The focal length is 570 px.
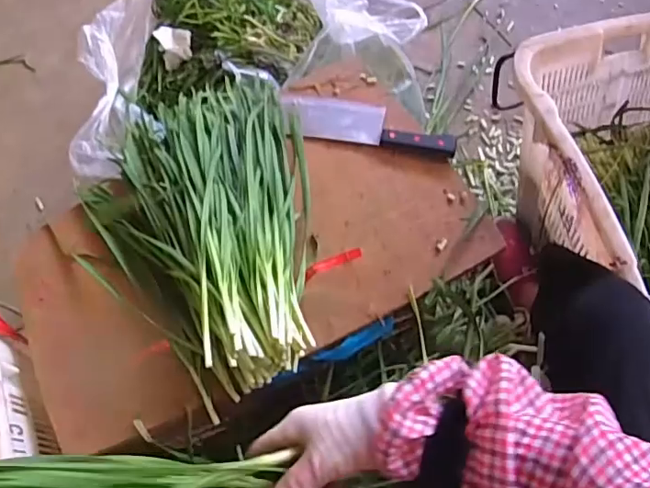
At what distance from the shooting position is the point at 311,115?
2.565ft

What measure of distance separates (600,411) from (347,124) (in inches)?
20.42

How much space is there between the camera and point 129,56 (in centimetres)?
100.7

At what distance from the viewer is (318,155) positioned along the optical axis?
75.7 cm

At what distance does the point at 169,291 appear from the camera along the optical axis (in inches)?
26.36

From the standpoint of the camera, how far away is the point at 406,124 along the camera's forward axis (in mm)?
749

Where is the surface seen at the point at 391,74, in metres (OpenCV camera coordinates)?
(0.143, -0.320, 1.053)

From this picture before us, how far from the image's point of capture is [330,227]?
0.706m

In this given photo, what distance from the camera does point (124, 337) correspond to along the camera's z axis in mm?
670

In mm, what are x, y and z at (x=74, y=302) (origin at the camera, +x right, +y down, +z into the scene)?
(-338, 77, 710)

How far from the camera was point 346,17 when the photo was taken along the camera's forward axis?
0.891m

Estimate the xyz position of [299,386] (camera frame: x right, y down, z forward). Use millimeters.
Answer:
(-32, 190, 749)

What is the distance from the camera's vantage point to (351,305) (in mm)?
652
